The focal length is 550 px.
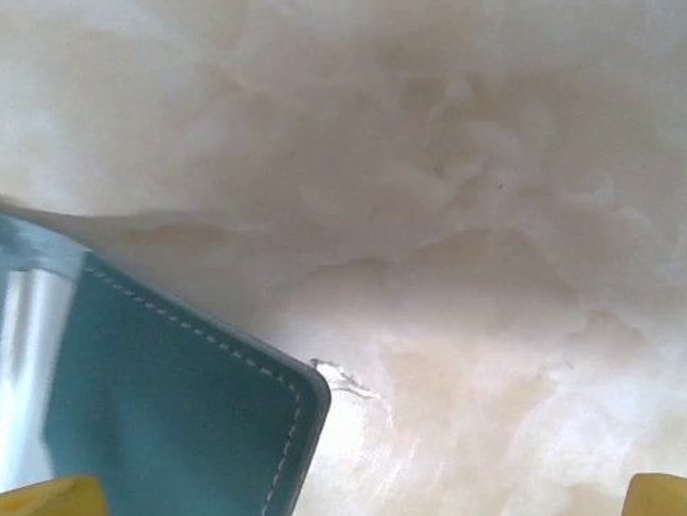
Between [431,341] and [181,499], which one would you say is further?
[431,341]

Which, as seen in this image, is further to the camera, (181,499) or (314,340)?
(314,340)

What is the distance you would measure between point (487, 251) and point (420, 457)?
56mm

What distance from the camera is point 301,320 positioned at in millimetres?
127

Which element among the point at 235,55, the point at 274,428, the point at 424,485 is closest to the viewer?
the point at 274,428

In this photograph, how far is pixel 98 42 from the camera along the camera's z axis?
11.1 centimetres

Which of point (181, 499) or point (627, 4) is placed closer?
point (181, 499)

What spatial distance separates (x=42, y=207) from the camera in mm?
117

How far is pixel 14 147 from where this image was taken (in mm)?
114

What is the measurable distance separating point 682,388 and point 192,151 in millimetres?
135

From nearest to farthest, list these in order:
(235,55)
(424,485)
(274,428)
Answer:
(274,428)
(235,55)
(424,485)

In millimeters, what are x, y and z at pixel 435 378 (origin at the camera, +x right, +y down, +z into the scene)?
(23, 30, 133)

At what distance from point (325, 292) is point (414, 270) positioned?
0.02m

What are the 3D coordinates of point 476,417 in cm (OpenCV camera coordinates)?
(3.4, 4.0, 13.6)

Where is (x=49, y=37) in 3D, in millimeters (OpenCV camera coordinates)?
(-57, -42, 110)

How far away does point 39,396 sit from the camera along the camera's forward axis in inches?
4.84

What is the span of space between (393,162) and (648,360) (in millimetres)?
84

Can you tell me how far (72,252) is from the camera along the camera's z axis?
0.388ft

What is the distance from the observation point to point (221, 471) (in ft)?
0.30

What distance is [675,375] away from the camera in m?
0.14

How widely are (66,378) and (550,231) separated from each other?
112 millimetres

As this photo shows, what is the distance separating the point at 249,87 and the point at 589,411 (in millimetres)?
114

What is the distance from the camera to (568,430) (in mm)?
139
